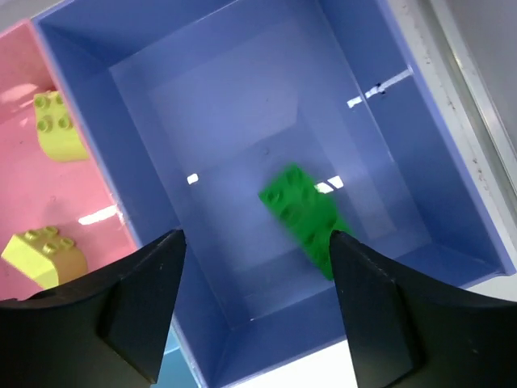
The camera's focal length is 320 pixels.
> Between the yellow-green lego located at (58, 137) and the darker blue container located at (196, 96), which object is the farther one from the gripper's fingertips?
(1) the darker blue container (2) the yellow-green lego
(2) the yellow-green lego
> Which side of the frame should the green lego located at (304, 209) be slid toward to align with the gripper?
(1) right (2) left
(2) left
> Hey, in this wrist-cam shot, is the green lego located at (304, 209) down or up from the darker blue container located at (196, 96)?
(1) up (2) down
(2) down
